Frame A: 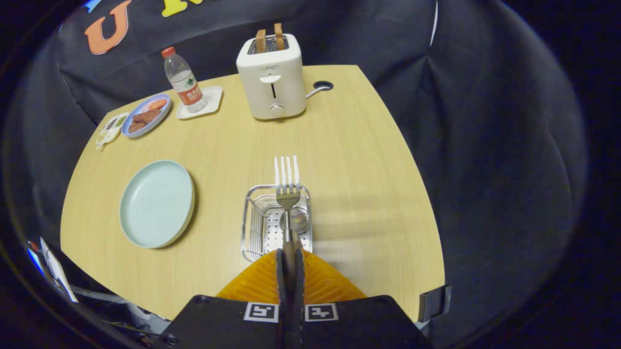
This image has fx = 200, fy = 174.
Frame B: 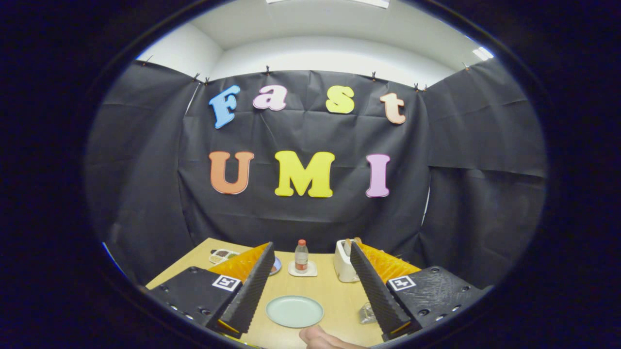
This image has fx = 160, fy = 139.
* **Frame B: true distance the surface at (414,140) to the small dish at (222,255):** 57.4 in.
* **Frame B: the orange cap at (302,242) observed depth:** 23.3 in.
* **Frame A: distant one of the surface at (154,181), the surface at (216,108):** The surface at (216,108).
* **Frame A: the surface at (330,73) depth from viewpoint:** 21.3 in.
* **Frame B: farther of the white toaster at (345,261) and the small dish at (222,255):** The small dish.
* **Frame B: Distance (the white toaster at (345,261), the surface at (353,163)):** 25.6 in.
